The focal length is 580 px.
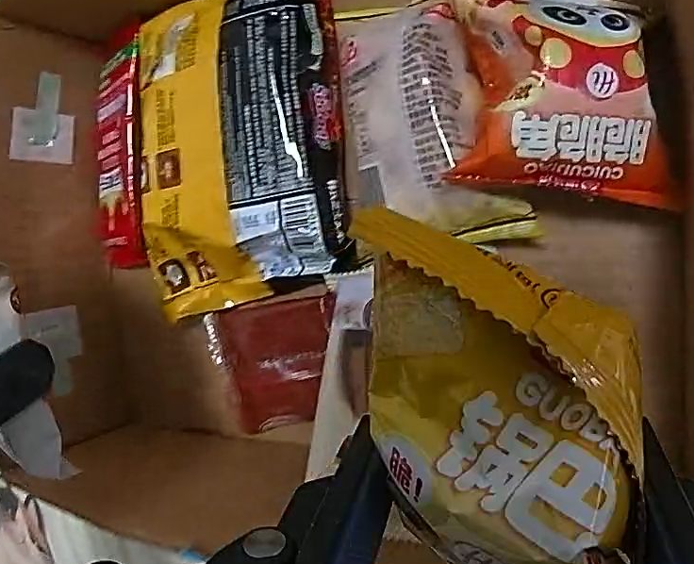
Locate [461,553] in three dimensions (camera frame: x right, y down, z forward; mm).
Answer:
(18, 48, 94)

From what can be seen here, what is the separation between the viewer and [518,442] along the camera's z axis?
90 millimetres

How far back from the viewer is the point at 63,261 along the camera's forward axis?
0.315 meters

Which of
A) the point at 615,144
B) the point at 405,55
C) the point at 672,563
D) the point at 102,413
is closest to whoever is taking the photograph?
the point at 672,563

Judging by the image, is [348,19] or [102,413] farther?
[102,413]

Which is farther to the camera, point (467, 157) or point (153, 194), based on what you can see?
point (153, 194)

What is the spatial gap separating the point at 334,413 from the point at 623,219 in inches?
5.18

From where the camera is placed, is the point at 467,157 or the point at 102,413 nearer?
the point at 467,157

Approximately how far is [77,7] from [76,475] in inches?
9.36

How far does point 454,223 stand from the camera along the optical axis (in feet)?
0.680

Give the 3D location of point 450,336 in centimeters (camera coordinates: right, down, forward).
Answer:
(1.8, 1.0, 10.2)

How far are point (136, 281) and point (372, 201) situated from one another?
178mm

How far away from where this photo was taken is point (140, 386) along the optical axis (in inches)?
13.46

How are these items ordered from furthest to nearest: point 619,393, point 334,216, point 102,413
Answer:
point 102,413, point 334,216, point 619,393

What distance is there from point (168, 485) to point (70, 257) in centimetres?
14.9

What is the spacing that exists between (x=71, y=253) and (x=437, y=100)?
9.29 inches

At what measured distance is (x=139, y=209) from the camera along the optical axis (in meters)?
0.297

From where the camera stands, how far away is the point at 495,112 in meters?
0.177

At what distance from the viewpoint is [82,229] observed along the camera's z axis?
1.069 feet

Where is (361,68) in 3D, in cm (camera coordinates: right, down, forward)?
(0.3, -8.4, 22.2)

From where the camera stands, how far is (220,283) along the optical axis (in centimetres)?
28.0

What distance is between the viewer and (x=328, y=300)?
10.35 inches

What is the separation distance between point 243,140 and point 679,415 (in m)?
0.215
